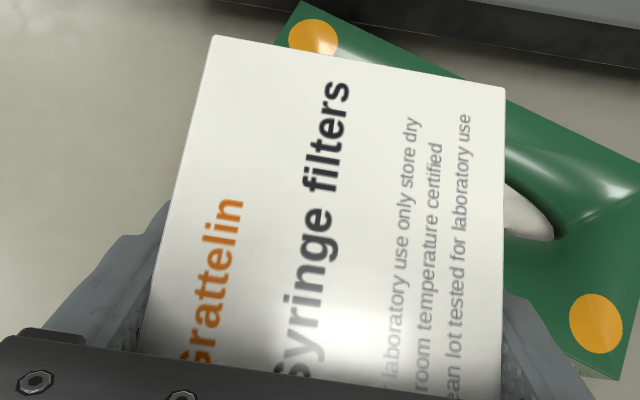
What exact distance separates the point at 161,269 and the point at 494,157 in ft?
0.32

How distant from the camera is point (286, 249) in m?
0.12

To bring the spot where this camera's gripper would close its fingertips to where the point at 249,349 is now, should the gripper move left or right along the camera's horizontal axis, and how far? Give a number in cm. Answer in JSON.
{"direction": "left", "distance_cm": 1.8}

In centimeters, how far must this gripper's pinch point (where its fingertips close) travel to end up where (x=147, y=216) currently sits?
16.4

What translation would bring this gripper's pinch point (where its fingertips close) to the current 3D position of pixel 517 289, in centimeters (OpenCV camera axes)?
(9.8, 2.9, 6.8)

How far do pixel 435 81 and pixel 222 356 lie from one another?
0.319 ft

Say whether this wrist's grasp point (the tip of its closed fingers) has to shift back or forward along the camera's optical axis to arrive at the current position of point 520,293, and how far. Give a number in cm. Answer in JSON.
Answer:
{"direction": "forward", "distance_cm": 6.8}

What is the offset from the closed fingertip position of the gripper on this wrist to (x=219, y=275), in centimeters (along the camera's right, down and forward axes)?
(-2.6, 0.2, -5.0)

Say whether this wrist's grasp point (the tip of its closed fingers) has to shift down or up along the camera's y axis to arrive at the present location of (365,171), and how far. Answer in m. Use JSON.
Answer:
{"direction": "up", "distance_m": 0.025}

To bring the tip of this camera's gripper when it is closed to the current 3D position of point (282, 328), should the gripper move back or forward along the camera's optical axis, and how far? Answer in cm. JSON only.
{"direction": "back", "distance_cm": 5.2}

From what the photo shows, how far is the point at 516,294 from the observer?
23.1 centimetres

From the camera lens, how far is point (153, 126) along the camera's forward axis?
304 millimetres

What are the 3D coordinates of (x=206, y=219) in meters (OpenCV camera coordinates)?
(-0.029, 0.005, 0.118)

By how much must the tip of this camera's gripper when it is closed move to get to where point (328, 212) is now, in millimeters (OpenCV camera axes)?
(1, -13, -42)

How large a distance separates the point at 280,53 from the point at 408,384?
3.80 inches

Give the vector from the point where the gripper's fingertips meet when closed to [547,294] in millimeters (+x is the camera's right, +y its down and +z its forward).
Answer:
(114, 31, 69)

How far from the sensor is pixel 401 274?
0.12 m

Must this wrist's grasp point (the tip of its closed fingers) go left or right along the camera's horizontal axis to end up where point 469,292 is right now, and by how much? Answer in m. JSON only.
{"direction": "right", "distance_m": 0.037}

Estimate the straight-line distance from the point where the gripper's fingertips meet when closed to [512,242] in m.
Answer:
0.12

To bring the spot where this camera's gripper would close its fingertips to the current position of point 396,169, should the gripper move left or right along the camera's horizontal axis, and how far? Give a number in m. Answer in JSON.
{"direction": "right", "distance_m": 0.020}
